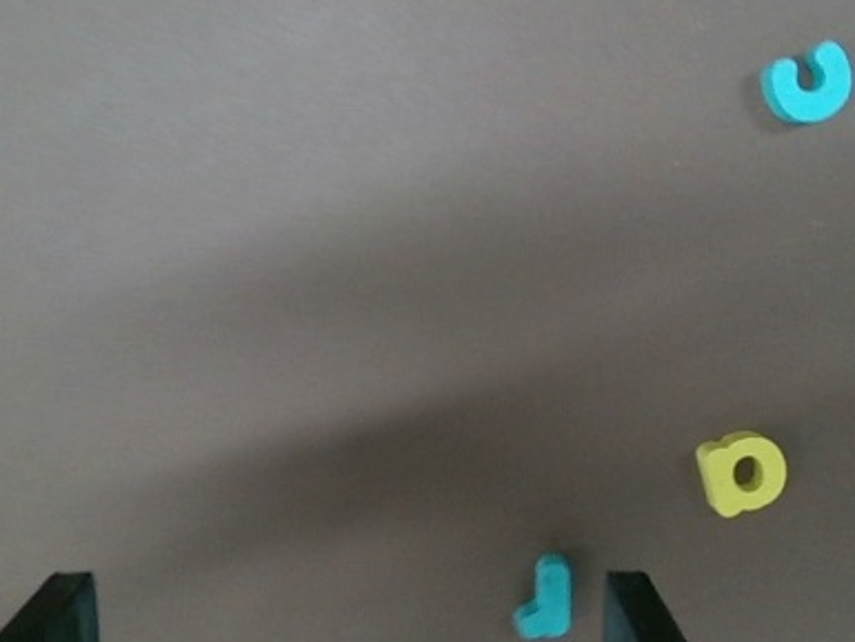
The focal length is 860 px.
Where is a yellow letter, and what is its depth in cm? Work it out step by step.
Location: (718, 456)
Endpoints: (702, 484), (783, 459)
Size in pixels = sqrt((783 - 702)**2 + (484 - 459)**2) = 85 px
Physical size ~ 2.8 cm
Depth = focal length * physical size / size in pixels = 860 * 2.8 / 85 = 28.3 cm
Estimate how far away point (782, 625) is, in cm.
29.0
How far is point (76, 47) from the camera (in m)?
0.25
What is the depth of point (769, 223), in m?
0.27
